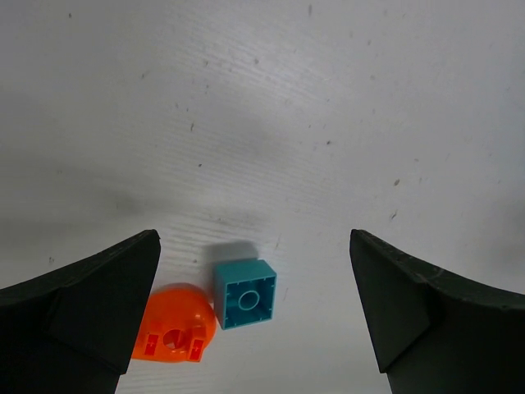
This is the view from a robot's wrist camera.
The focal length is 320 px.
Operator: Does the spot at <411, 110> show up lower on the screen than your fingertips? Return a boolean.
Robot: False
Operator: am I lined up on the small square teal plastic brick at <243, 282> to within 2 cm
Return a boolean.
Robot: False
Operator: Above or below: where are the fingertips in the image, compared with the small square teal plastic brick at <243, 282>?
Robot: Above
